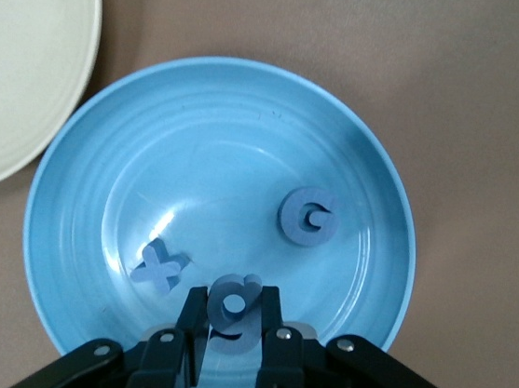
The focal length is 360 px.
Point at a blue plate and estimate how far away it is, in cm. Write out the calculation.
Position in the image: (187, 153)
Endpoints: (27, 206), (407, 201)
Apparent size = √((407 - 27)² + (206 - 201)²) = 380 px
Real size ≈ 18.9 cm
Depth = focal length × real size / apparent size = 360 × 18.9 / 380 = 17.9 cm
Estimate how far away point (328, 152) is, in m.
0.190
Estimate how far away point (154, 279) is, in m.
0.201
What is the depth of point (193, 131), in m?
0.196
